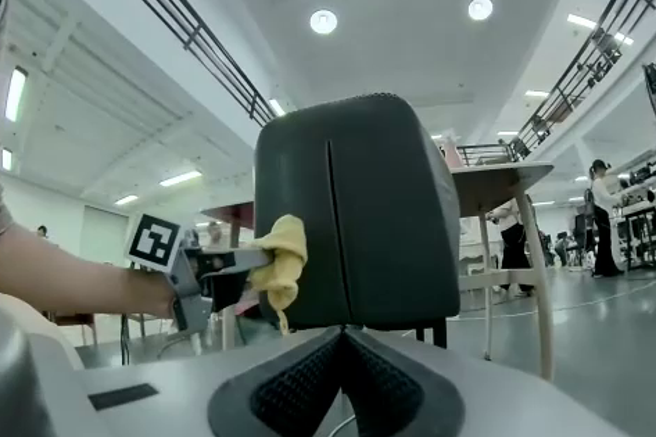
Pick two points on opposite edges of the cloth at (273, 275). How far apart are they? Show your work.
True size ≈ 7.8 cm
Endpoints: (248, 275), (300, 275)
Size in pixels = 300 - 248 = 52 px
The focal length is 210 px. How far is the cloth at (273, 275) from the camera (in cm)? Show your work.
Depth = focal length · true size / size in pixels = 210 · 7.8 / 52 = 31.5 cm
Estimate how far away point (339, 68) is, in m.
5.181
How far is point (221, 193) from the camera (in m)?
4.830
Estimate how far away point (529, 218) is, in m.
0.545
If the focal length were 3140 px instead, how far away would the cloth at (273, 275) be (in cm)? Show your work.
Depth = focal length · true size / size in pixels = 3140 · 7.8 / 52 = 471.0 cm
